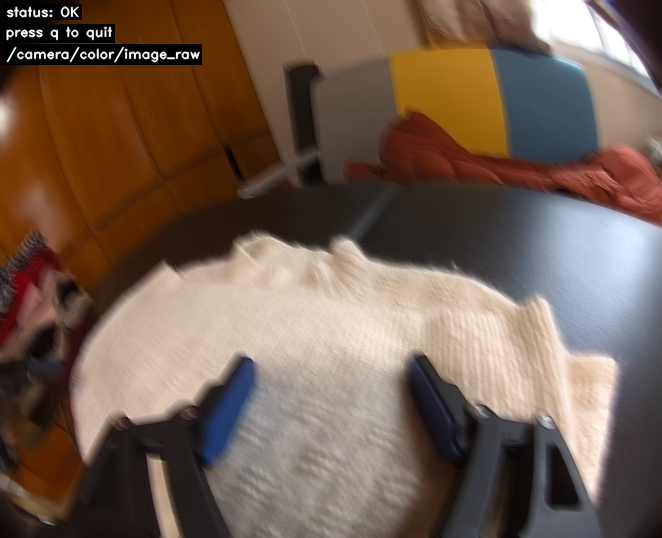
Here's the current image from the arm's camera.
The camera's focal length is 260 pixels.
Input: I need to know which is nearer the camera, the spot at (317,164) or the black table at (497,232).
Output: The black table at (497,232), it seems.
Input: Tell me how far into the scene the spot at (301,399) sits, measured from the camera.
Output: 10.9 cm.
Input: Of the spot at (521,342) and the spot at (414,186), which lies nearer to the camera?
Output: The spot at (521,342) is nearer the lens.
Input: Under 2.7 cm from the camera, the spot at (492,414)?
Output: no
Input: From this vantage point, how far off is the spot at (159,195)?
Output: The camera is 91.9 cm from the spot at (159,195).
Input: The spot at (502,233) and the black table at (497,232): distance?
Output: About 0.6 cm, straight-line.
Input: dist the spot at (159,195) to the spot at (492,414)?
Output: approx 127.4 cm
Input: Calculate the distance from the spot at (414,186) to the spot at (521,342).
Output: Roughly 30.5 cm.
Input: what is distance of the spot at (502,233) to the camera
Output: Approximately 20.4 cm.
